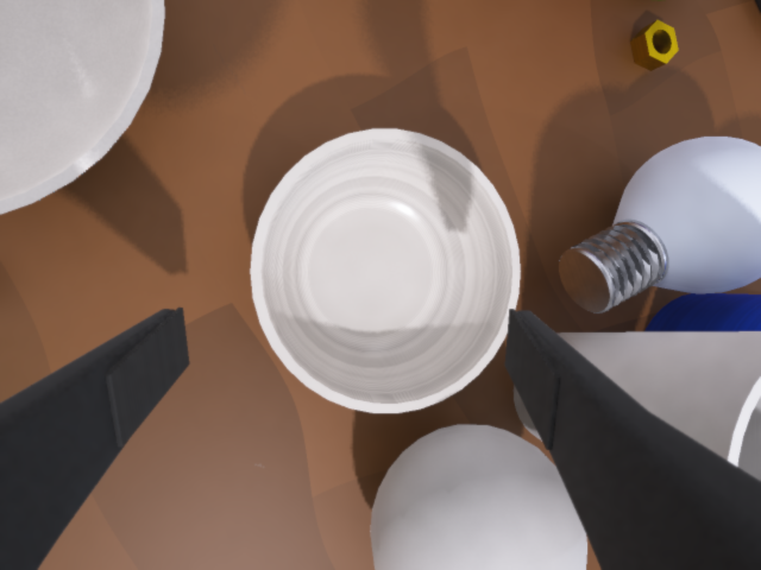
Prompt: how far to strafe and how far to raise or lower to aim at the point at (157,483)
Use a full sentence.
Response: To aim the arm at the point at (157,483), jog it 63 millimeters to the left and 57 millimeters down.

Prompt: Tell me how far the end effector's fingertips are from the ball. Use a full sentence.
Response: The distance separating the ball from the fingertips is 57 millimeters.

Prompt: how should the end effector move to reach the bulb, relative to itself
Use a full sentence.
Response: To touch the bulb, the robot must shift its gripper 109 millimeters to the right, 21 millimeters up and 46 millimeters forward.

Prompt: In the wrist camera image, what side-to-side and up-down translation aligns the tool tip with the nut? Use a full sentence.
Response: Along its own axes, the gripper should go toward the nut by 129 millimeters to the right and 87 millimeters up.

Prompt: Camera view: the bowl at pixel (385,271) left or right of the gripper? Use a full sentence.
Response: To reach the bowl at pixel (385,271), the hand has to go right.

